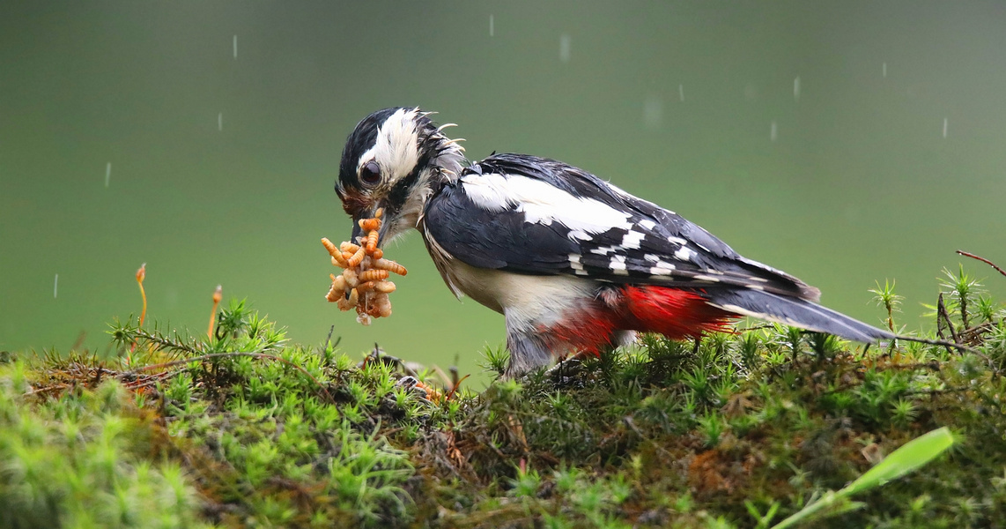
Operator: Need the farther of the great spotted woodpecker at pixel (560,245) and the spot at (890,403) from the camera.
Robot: the great spotted woodpecker at pixel (560,245)
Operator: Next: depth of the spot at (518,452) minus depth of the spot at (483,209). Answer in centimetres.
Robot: about -9.4 centimetres
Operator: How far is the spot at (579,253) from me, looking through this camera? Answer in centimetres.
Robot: about 37.7 centimetres
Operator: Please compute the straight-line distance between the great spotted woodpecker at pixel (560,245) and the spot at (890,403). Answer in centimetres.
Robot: about 13.3 centimetres
